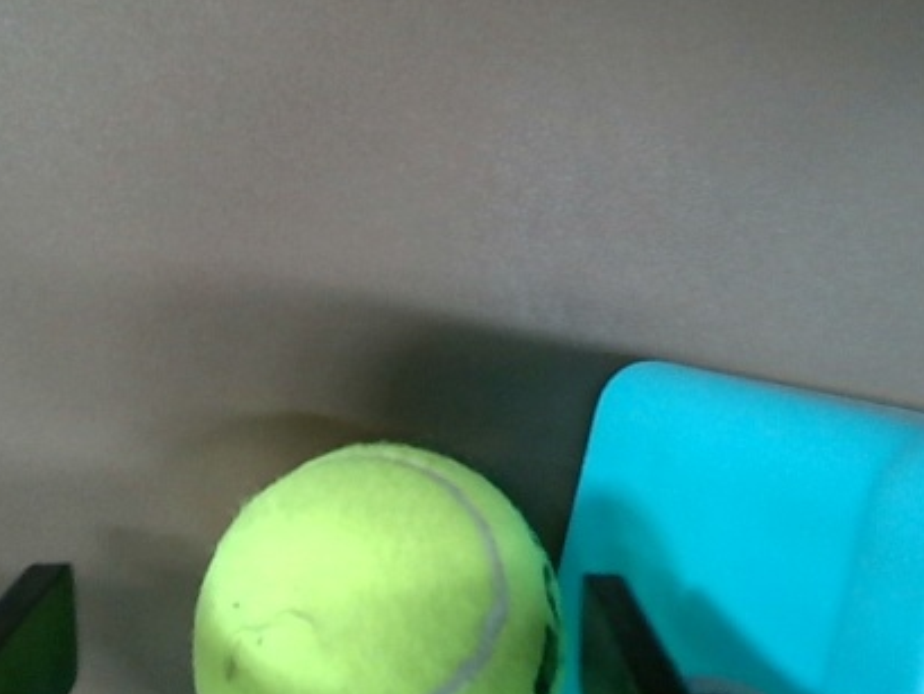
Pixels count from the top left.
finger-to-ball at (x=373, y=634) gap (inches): 1.3
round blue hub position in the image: Round blue hub not visible.
